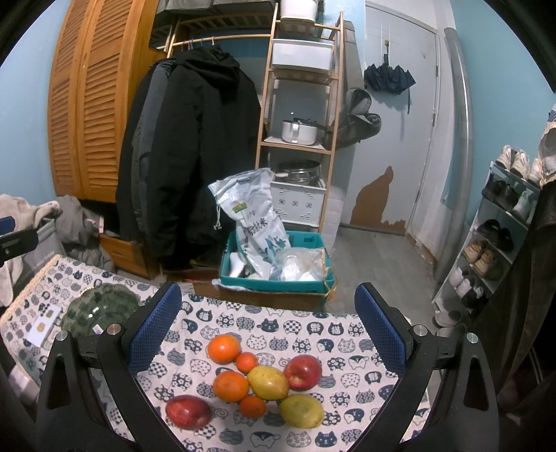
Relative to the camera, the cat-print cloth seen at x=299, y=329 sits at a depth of 443 mm.
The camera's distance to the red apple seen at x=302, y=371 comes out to 309 mm.
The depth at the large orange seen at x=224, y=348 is 341 mm.
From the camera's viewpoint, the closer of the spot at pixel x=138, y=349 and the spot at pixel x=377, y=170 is the spot at pixel x=138, y=349.
